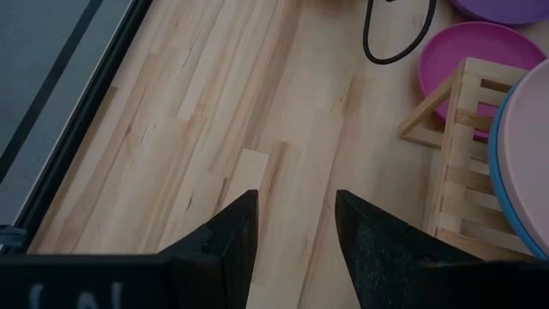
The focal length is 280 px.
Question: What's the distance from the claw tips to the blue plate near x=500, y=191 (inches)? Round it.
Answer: Roughly 7 in.

